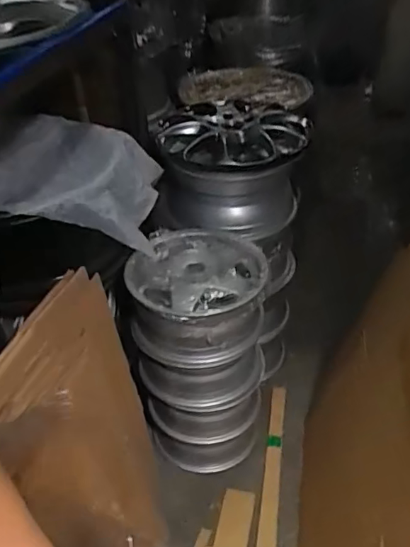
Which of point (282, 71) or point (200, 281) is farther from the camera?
point (282, 71)

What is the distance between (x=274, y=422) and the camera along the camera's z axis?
1.900 m

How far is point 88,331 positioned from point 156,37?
2113mm

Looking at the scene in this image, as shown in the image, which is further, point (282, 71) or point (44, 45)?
point (282, 71)

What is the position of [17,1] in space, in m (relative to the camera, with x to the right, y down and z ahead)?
(-0.447, -0.639, 1.307)

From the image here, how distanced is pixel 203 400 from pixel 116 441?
52.3 centimetres

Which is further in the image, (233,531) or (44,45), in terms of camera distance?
(233,531)

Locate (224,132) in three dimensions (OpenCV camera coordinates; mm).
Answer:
(58, -419, 1598)

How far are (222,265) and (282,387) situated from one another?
2.818 feet

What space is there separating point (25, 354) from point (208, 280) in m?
0.602

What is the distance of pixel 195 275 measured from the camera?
1.476 m

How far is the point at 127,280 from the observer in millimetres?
1417

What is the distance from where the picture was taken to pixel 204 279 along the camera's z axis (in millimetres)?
1448

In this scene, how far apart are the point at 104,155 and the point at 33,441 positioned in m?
0.795

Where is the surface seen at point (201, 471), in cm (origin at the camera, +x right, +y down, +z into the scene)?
(-1.3, 71.7, 174.7)

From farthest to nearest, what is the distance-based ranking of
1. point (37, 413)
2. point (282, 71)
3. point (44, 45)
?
point (282, 71)
point (44, 45)
point (37, 413)

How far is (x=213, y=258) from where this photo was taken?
1496 millimetres

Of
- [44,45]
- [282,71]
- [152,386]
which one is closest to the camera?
[44,45]

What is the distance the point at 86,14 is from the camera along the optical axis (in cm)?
120.1

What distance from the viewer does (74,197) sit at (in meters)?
1.238

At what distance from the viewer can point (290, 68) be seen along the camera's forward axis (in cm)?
231.9

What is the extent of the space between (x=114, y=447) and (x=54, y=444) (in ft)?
0.403

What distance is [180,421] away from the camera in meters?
1.609
